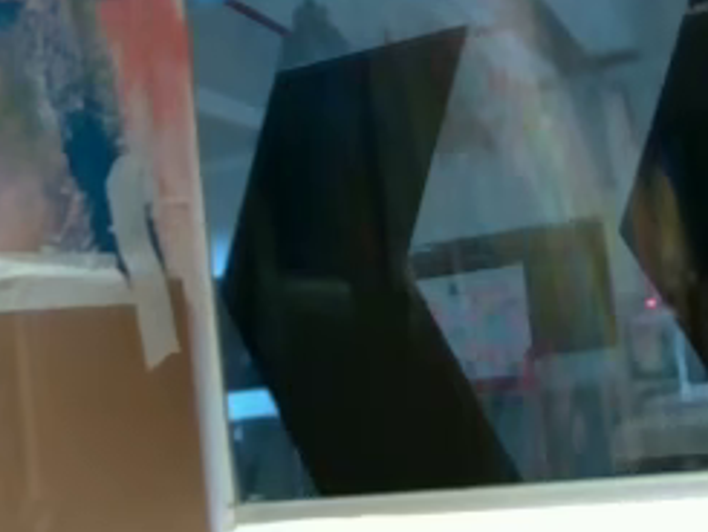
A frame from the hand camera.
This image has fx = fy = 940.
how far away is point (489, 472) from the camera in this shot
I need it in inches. It's 31.3 inches away.
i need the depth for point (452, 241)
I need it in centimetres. Close to 81.4 centimetres.
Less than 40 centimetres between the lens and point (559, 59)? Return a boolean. False
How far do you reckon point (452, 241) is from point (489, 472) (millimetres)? roughly 201 millimetres
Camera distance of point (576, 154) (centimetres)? 76.9 centimetres or so.
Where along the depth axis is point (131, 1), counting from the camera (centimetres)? 88.1 centimetres.
